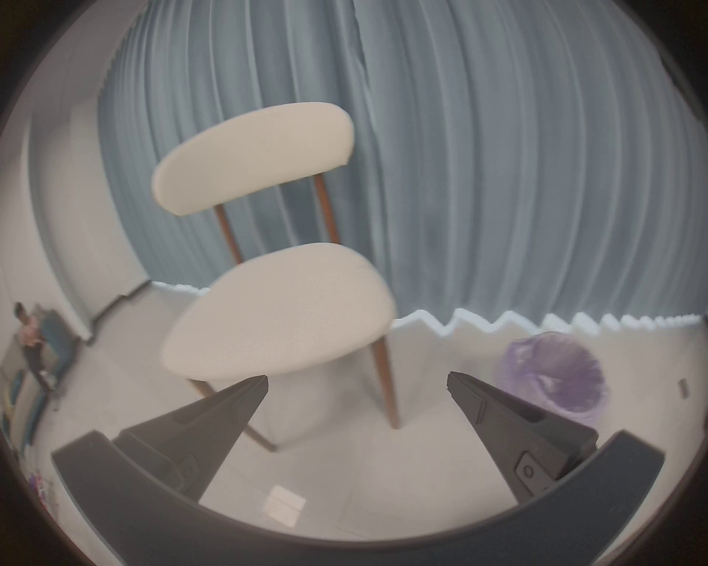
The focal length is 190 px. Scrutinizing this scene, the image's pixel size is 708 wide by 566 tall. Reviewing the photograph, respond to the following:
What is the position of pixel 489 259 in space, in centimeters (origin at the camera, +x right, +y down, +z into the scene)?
(46.7, -8.0, 57.1)

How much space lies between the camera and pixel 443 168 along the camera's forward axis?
46.4 centimetres

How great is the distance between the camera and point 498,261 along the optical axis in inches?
21.37

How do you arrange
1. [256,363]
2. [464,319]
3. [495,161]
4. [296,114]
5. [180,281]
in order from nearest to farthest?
1. [256,363]
2. [296,114]
3. [495,161]
4. [464,319]
5. [180,281]

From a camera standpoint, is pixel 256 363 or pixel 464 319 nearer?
pixel 256 363

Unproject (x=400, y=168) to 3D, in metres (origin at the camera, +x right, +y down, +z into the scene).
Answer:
(0.129, -0.314, 0.468)

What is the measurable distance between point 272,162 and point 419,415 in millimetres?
746

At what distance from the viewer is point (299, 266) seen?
0.364 meters

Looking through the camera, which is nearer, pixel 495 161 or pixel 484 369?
pixel 495 161

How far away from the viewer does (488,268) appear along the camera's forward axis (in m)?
0.588

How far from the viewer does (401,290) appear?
0.691 metres

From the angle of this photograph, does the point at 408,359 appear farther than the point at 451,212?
Yes

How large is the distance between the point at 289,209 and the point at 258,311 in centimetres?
43.3

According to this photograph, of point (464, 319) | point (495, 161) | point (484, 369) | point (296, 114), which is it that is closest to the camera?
point (296, 114)

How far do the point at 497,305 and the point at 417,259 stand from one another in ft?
1.157

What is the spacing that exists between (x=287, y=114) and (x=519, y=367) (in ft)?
2.375

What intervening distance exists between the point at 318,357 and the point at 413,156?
1.926ft

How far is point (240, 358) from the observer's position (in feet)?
0.678

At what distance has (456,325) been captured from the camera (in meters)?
0.706

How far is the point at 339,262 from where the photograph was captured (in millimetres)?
354

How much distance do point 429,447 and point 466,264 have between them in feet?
1.979

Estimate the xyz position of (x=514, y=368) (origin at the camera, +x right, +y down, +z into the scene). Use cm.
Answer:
(35.5, 18.7, 31.9)

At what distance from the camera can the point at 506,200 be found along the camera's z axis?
440 mm
